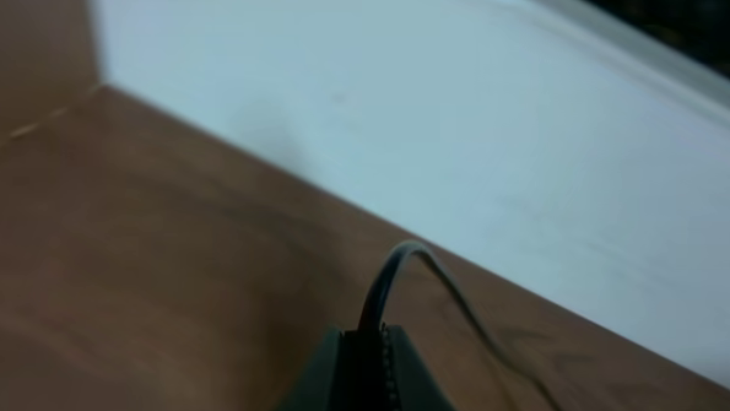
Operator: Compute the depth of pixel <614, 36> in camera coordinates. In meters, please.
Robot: 0.428
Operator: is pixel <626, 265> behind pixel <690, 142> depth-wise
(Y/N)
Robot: Y
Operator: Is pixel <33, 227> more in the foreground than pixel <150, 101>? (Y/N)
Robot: Y
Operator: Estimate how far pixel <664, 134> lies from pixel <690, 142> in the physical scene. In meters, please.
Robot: 0.029
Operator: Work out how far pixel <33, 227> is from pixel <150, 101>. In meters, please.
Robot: 0.261
